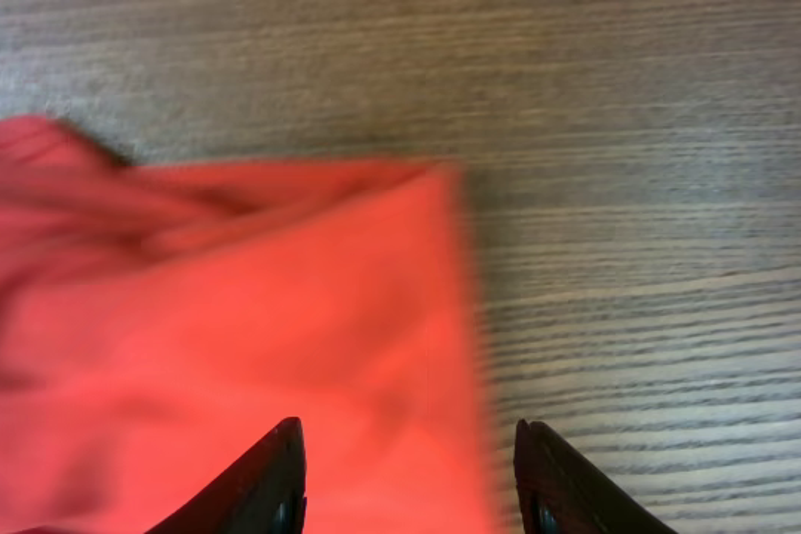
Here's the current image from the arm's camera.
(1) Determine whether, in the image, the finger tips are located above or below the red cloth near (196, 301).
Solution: below
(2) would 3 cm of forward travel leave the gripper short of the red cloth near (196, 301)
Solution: yes
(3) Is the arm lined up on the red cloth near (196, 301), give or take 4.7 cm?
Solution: no
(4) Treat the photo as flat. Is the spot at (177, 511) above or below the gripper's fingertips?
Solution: below
